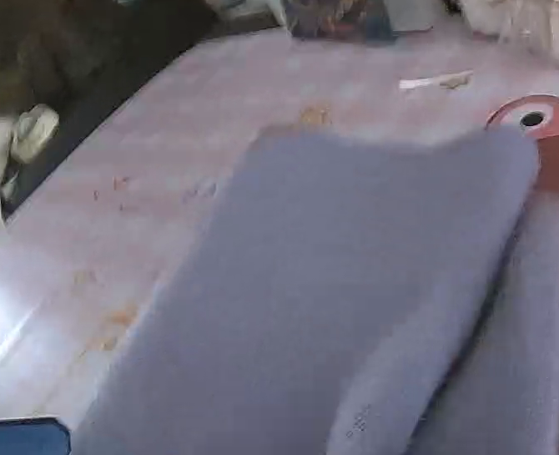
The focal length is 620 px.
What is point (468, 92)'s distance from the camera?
0.371 metres

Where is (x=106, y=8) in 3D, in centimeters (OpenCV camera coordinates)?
(-23.0, -29.4, 77.3)

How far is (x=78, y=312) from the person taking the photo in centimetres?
41.0

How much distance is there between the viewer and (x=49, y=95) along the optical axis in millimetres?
723

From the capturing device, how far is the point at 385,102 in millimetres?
408

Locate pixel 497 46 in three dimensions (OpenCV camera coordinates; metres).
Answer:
(0.143, -0.127, 0.394)

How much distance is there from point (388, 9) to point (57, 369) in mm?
338

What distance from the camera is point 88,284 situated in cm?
43.4

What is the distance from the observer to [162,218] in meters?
0.445

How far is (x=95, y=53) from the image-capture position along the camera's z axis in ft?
2.335

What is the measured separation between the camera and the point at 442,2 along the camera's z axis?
0.457 m

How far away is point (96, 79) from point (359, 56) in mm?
356

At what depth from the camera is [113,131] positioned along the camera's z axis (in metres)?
0.660

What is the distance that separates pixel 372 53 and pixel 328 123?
3.64 inches

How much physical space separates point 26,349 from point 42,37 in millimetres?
440

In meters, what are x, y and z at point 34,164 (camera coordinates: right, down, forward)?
(-0.275, -0.077, 0.667)

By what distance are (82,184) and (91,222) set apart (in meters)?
0.098

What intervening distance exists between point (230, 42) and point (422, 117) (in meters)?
0.371
